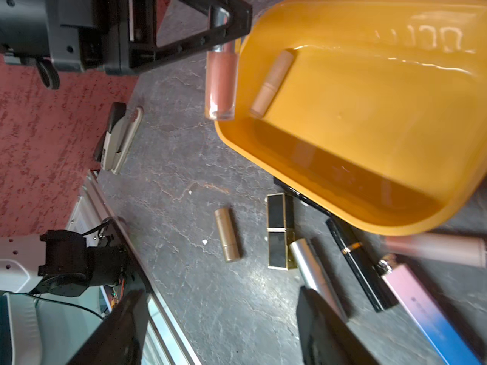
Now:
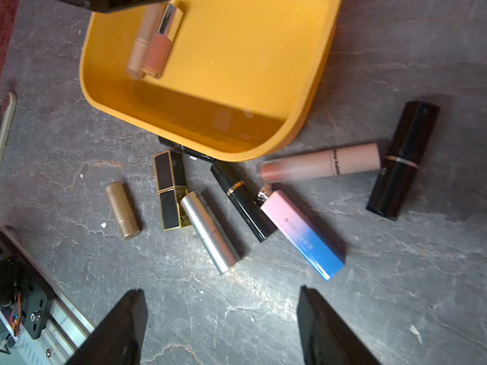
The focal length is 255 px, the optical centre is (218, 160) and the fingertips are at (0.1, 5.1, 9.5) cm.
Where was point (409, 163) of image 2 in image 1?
out of view
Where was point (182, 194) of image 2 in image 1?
[291, 237]
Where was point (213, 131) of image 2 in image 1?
[333, 185]
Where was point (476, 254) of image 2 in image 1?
out of view
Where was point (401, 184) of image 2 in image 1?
out of view
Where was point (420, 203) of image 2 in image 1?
out of view
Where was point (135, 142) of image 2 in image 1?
[245, 174]
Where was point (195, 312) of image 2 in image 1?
[287, 355]
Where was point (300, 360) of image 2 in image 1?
out of view
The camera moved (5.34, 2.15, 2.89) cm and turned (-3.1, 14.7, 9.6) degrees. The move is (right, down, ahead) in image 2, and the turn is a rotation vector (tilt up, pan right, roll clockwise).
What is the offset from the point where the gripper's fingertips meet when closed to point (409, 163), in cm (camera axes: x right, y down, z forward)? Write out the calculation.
Match in image 1: out of view, so can't triangulate
Depth by eye ≈ 17.1 cm
Right of the camera = (x - centre x) * depth / focal length = (409 - 218) * 17.1 / 255 = 12.8 cm
Down from the camera = (y - centre y) * depth / focal length = (163 - 160) * 17.1 / 255 = 0.2 cm
Offset = (right, down, depth) - fingertips = (12.8, 0.2, 17.1) - (0.1, 5.1, 9.5) = (12.7, -4.9, 7.6) cm
Between the fingers? no
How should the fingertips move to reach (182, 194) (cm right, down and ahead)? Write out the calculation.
Match in image 1: (291, 237)
Lens distortion: small
With the camera's turn undone = (291, 237) rotated by (3.1, -14.7, -9.6) degrees = (233, 212)
Shift in x = 233 - 182 = 51 px
Pixels from centre = 233 - 218 = 15 px
Depth = (focal length * move right - pixels from centre * move ahead) / shift = (255 * 5.34 - 15 * 2.89) / 51 = (1361.7 - 43.35) / 51 = 1318.35 / 51 = 25.8 cm
Right of the camera ≈ -3.6 cm
Down from the camera ≈ 3.2 cm
Offset = (right, down, depth) - fingertips = (-3.6, 3.2, 25.8) - (0.1, 5.1, 9.5) = (-3.7, -1.9, 16.3) cm
Between the fingers? no
